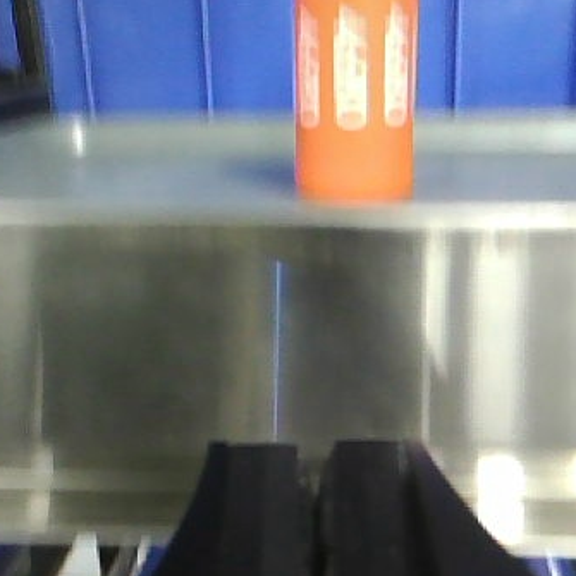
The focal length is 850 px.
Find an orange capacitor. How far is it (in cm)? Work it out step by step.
Pixel: (353, 4)
Opposite edges: (296, 80), (415, 80)
Size in pixels = 415 - 296 = 119 px
True size ≈ 4.3 cm
Distance = focal length × true size / size in pixels = 850 × 4.3 / 119 = 30.7 cm
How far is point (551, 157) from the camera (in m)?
0.438
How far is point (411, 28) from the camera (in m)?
0.304
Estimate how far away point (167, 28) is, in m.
0.470
